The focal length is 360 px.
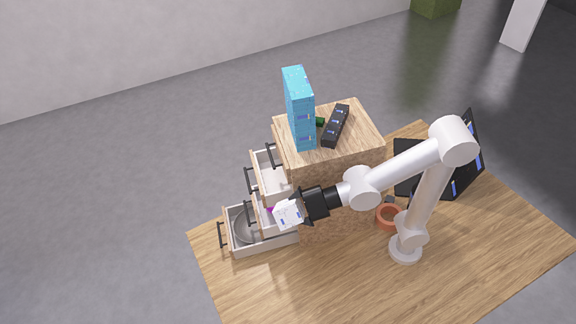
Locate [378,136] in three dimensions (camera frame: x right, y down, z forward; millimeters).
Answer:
(289, -81, 1141)

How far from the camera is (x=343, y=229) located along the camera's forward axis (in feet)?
4.640

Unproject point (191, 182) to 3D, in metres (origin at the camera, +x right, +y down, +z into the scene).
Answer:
(-0.701, 0.148, 2.617)

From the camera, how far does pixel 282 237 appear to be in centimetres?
138.7

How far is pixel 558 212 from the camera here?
2189 mm

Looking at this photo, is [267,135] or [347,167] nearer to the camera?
[347,167]

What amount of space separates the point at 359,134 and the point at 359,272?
0.538 m

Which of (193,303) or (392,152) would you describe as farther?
(193,303)

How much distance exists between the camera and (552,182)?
2.339m

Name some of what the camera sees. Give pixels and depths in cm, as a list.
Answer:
- box (288, 213): 105.2 cm

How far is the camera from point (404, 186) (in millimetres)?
1577

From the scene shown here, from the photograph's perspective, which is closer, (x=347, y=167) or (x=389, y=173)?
(x=389, y=173)

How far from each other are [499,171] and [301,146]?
6.325 feet

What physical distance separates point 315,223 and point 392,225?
0.322m

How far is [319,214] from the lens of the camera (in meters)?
1.080

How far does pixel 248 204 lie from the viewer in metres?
1.520

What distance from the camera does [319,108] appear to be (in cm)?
125.9

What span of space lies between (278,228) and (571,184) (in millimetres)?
2111
